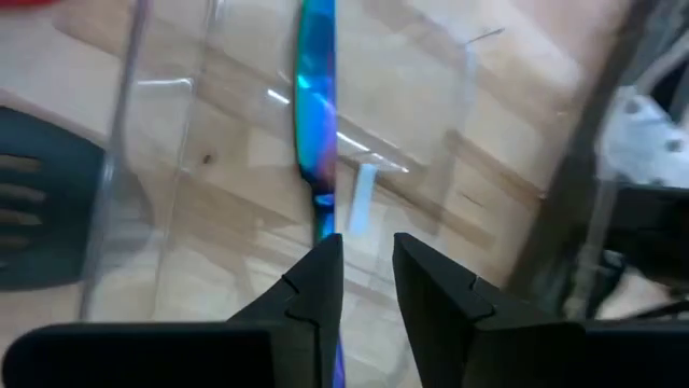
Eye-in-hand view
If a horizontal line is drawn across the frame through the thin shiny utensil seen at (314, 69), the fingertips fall below it.
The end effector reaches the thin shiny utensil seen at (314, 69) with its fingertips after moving 2.4 cm left, 5.3 cm up and 8.9 cm forward.
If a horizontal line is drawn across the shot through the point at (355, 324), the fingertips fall above it.
